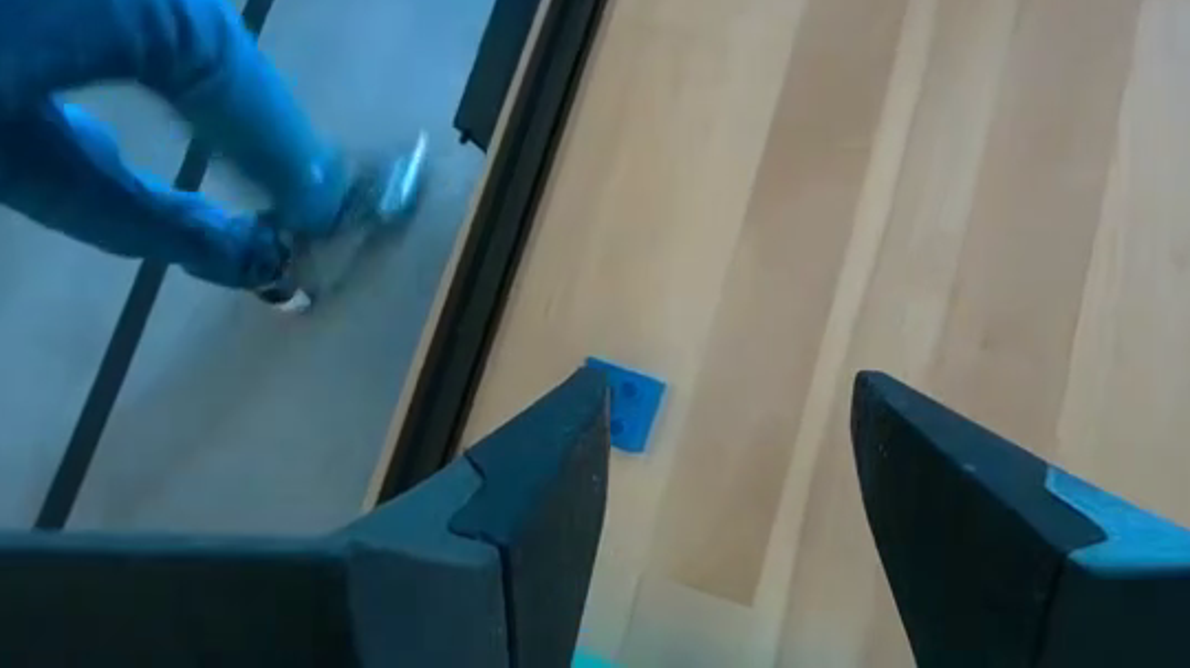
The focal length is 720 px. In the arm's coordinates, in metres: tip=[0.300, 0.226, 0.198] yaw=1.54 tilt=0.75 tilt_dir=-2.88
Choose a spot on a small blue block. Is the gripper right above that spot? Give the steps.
Small blue block: pixel (635, 391)
Spot straight below the gripper: (826, 495)
Offset right in the image: about -0.077 m
Offset up in the image: about 0.045 m
Image right, in the arm's axes = (cos(yaw), sin(yaw)) = (cos(1.54), sin(1.54)) = (0.031, 1.000)
Image up, in the arm's axes = (-sin(yaw), cos(yaw)) = (-1.000, 0.031)
Move = offset right * image right + offset up * image up = -0.077 * (0.031, 1.000) + 0.045 * (-1.000, 0.031) = (-0.047, -0.076) m
Goal = tip + move = (0.300, 0.226) + (-0.047, -0.076) = (0.253, 0.150) m
Length of the move = sqrt((-0.047)^2 + (-0.076)^2) = 0.089 m
Lined up (within 0.02 m)? 0.089 >= 0.02, so no
